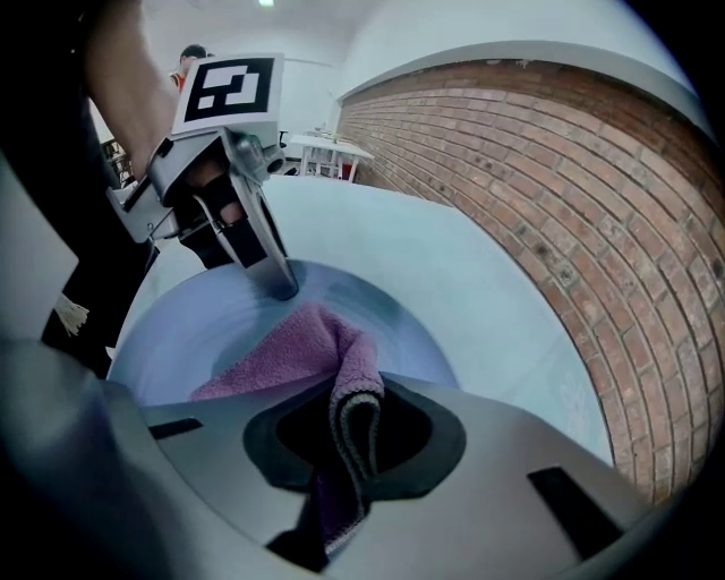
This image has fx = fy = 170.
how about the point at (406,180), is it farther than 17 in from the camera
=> Yes
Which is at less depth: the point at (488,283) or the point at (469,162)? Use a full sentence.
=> Of the point at (488,283) and the point at (469,162), the lower depth value goes to the point at (488,283).
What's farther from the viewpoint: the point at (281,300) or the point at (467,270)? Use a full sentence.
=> As for the point at (281,300) and the point at (467,270), the farther away is the point at (467,270).
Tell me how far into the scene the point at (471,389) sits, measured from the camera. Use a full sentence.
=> The point at (471,389) has a depth from the camera of 5.6 in.
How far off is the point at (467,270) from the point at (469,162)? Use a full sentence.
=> The Euclidean distance from the point at (469,162) to the point at (467,270) measures 22.7 in.
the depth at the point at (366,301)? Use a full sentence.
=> From where the picture was taken, the point at (366,301) is about 6.0 in away.
